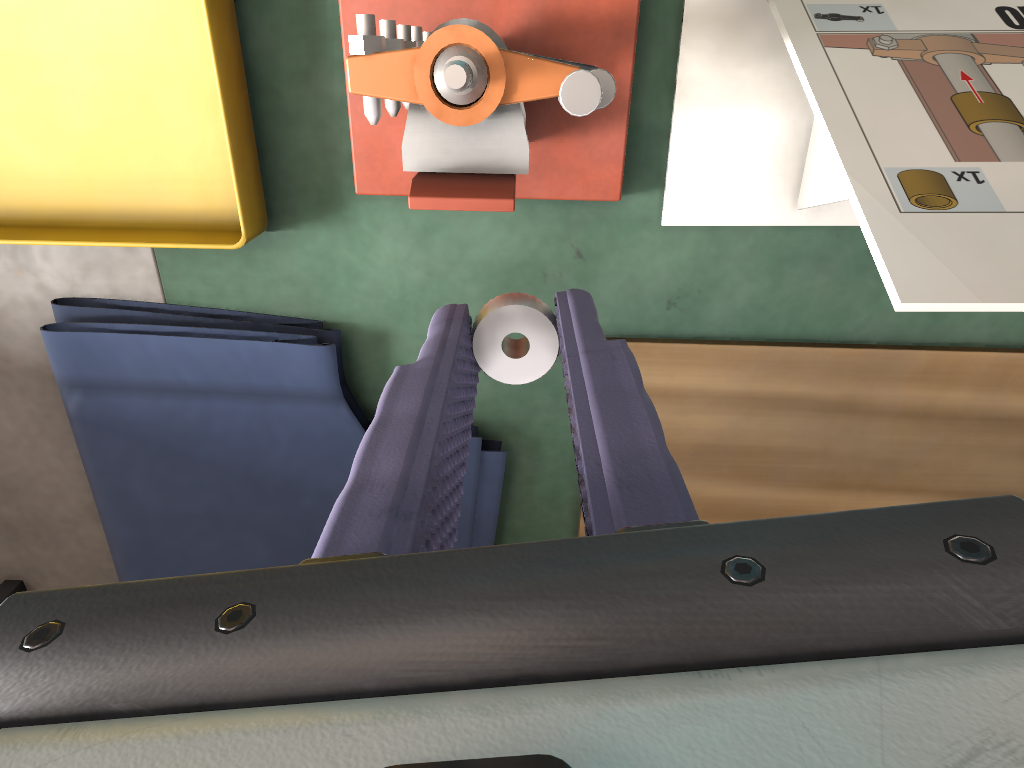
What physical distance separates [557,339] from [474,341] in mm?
25

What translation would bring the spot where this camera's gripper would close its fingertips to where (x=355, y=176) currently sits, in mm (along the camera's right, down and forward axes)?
(-94, -106, 169)

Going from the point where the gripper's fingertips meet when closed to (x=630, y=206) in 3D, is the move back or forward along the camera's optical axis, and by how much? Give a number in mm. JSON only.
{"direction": "forward", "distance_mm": 192}

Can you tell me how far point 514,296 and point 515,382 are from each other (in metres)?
0.027

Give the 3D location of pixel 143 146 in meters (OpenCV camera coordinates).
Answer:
(-0.222, -0.143, 0.383)

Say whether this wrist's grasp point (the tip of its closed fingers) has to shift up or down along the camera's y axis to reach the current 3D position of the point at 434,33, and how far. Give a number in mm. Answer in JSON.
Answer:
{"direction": "up", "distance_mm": 83}

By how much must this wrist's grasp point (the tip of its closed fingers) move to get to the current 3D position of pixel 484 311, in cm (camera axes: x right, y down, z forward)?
(-1.0, -0.5, -1.4)

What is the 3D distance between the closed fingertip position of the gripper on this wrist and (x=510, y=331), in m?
0.014

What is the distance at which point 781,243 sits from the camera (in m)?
0.409

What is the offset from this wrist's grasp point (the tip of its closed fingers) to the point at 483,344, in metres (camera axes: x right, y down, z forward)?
(-0.010, 0.005, -0.012)

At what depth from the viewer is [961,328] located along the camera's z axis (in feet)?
1.423

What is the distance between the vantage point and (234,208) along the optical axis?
1.311 feet

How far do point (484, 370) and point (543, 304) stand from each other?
28 millimetres

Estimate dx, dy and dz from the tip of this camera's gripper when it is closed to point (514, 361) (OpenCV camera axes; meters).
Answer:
(-0.001, 0.010, -0.010)

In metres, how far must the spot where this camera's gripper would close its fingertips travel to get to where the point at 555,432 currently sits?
0.275

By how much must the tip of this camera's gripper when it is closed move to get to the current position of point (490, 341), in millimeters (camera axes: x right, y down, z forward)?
(-8, 4, -13)

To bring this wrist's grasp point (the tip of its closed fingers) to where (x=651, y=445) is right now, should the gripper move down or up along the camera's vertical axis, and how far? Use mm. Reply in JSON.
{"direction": "down", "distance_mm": 28}

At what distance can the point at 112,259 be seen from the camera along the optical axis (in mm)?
420

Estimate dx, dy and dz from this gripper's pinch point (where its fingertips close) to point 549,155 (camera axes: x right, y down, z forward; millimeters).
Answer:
(20, -116, 162)

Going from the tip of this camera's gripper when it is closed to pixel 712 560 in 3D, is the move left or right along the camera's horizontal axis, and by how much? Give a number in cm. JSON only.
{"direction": "right", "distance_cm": 2.1}
